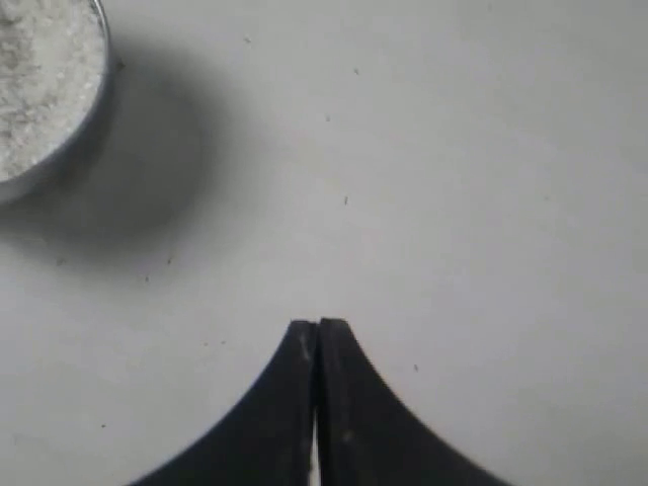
From this vantage point, how far off is the spot at (174, 199)? Use inches. Round it. Leave out the unit.
Answer: 11
7 inches: is the spot at (154, 424) farther than that from the camera? Reply YES or NO.
Answer: YES
I want to know how far the spot at (377, 266) is from the camera. Use inches. Round it. Leave out the unit.
Answer: 12
How far away does the spot at (382, 453) sit from the point where this was shot? Use inches. Round it. Leave out the unit.
Answer: 3
